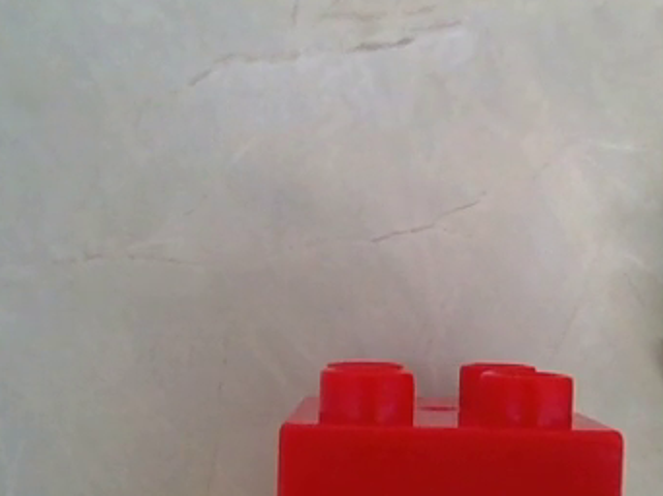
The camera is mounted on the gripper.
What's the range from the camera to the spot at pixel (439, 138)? About 112 millimeters.
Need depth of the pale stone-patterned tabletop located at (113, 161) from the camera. About 107 millimeters.
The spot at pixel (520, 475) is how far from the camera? About 61 millimeters.
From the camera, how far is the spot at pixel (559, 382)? About 65 millimeters.
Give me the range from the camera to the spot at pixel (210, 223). About 108 millimeters.
